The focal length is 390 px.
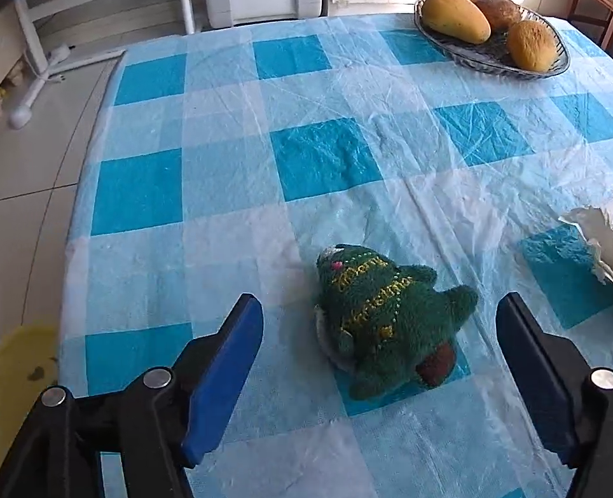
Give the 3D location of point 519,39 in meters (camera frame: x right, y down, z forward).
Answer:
(0.171, -0.171, 0.255)

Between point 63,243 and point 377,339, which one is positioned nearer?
point 377,339

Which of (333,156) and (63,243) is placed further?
(63,243)

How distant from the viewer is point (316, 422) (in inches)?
5.70

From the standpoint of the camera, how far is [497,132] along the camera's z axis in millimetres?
230

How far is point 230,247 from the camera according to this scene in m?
0.190

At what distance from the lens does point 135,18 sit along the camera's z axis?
1156mm

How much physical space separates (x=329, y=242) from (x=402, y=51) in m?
0.191

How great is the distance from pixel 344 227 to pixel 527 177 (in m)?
0.118

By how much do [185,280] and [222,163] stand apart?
74 millimetres

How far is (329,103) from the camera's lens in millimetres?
245

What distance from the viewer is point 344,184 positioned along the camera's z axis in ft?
0.687

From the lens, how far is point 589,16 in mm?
993

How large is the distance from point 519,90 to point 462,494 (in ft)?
0.915

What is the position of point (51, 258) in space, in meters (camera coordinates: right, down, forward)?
(-0.531, 0.038, 0.688)

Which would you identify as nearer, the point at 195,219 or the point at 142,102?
the point at 195,219

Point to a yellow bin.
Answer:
(7, 390)

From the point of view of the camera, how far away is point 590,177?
0.205 m
